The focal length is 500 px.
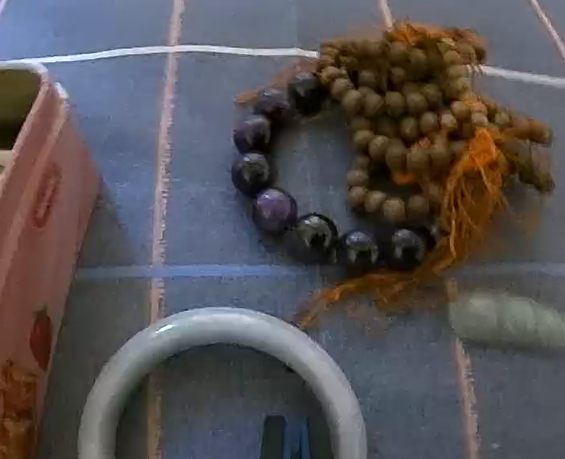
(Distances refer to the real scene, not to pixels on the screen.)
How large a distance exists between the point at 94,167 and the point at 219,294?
58 millimetres

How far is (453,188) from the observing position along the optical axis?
137 mm

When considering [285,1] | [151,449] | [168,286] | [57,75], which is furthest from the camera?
[285,1]

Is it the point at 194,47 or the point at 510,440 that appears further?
the point at 194,47

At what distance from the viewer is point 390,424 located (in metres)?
0.125

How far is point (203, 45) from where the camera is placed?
183mm

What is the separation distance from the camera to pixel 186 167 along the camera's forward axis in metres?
0.158

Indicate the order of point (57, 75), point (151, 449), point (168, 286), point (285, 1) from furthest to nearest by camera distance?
point (285, 1) > point (57, 75) > point (168, 286) > point (151, 449)

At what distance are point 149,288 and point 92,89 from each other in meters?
0.084

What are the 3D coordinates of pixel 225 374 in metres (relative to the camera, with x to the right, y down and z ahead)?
(-0.016, 0.039, 0.129)

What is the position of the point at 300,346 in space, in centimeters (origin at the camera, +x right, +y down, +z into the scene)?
(0.5, 3.0, 12.6)

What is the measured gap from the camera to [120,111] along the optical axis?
167 millimetres

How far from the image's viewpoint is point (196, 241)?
0.479ft

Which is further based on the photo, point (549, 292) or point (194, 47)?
point (194, 47)

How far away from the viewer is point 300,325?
136 mm

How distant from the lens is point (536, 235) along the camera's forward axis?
0.155 meters

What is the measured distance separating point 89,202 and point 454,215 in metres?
0.110

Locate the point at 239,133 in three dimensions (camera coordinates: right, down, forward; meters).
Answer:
(-0.013, -0.031, 0.155)

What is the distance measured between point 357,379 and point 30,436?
0.304 feet

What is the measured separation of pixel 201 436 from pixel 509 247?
0.371 ft

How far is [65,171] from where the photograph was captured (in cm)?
12.7

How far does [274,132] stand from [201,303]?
0.205ft

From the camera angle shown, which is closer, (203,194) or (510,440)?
(510,440)
